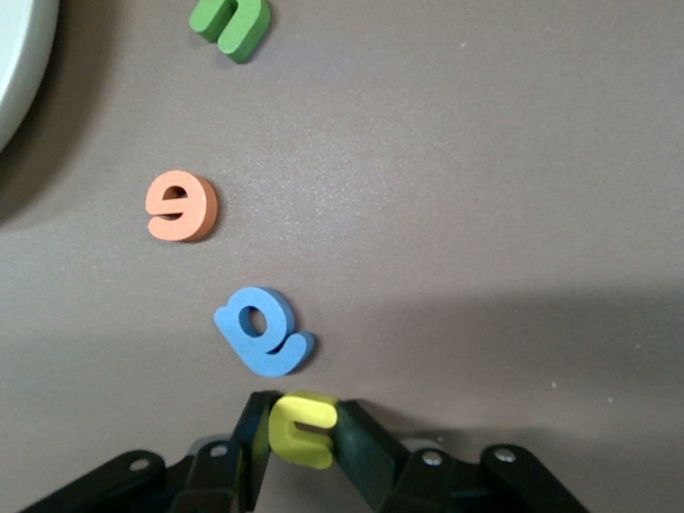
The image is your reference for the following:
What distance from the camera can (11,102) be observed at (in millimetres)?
155

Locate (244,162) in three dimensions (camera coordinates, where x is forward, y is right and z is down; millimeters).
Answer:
(161, -36, -35)

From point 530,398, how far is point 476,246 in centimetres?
5.1

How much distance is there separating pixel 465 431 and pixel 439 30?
0.437 feet

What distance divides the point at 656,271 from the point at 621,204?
0.89 inches

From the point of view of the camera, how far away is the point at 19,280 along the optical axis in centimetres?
18.5

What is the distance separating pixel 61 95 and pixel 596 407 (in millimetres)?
231

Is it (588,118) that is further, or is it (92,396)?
(92,396)

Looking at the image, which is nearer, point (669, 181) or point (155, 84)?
point (669, 181)

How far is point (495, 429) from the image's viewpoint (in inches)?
5.52

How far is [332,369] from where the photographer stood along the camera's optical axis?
0.153 m

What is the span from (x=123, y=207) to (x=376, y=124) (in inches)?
4.14

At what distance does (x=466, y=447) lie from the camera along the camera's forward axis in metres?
0.142

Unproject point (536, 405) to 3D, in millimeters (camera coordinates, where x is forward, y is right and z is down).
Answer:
(137, 62, 47)

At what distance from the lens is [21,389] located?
0.605ft

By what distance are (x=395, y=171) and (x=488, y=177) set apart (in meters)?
0.030

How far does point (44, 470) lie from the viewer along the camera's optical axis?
0.596 ft

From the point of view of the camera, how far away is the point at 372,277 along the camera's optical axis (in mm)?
150

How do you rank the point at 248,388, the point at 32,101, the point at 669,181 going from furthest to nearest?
the point at 32,101 > the point at 248,388 > the point at 669,181

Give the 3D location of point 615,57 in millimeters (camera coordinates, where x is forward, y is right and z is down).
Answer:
(133, 84, -61)

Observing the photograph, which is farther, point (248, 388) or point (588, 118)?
point (248, 388)

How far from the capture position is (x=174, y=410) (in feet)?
0.549

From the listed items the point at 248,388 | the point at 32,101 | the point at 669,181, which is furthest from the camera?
the point at 32,101
